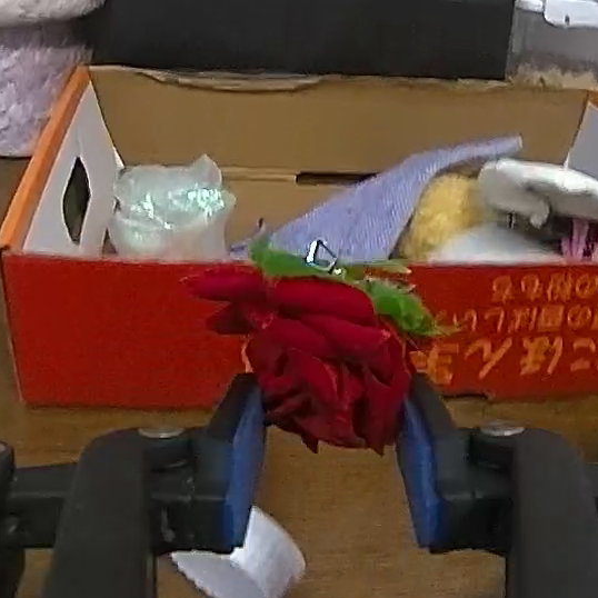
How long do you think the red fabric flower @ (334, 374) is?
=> 3.4 cm.
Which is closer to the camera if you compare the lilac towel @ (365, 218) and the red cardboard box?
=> The red cardboard box.
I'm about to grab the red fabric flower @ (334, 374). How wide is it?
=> 2.4 cm.
